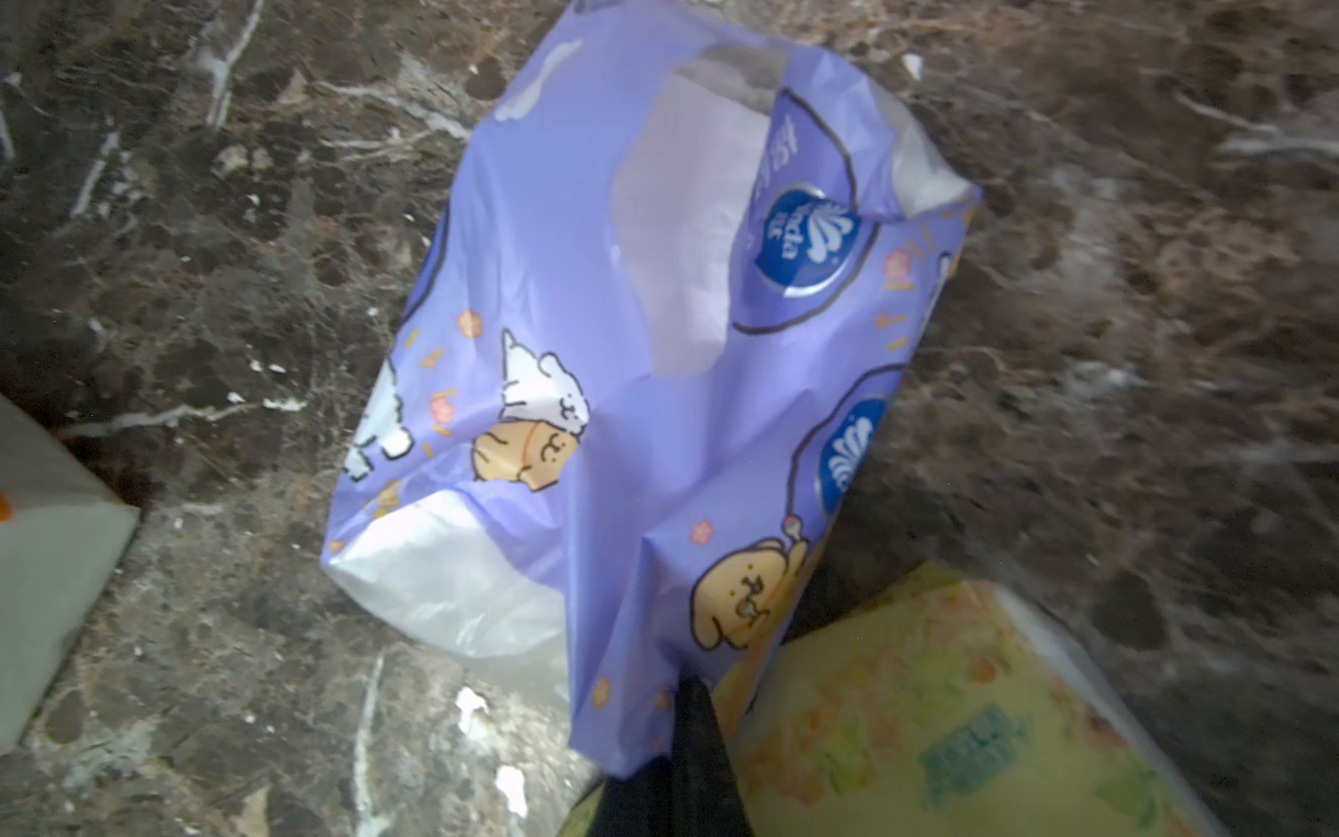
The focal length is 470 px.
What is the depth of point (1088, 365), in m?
0.126
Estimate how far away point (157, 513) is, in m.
0.170
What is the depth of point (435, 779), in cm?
13.9
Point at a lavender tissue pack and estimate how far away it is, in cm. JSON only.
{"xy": [657, 443], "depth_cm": 8.8}
